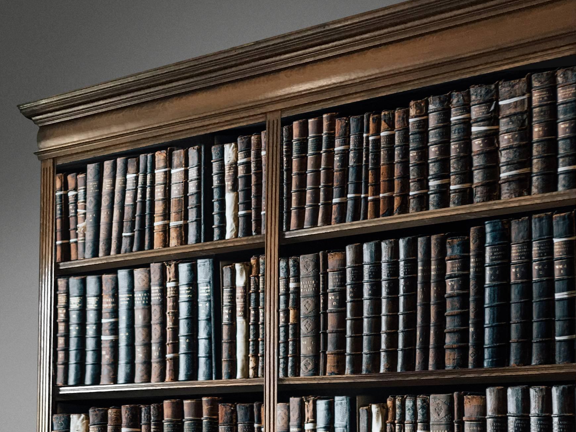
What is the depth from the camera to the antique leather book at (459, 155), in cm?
182.1
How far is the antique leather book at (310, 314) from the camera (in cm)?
201.0
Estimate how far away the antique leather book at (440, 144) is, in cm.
185.5
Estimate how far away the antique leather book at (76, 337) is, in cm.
240.2
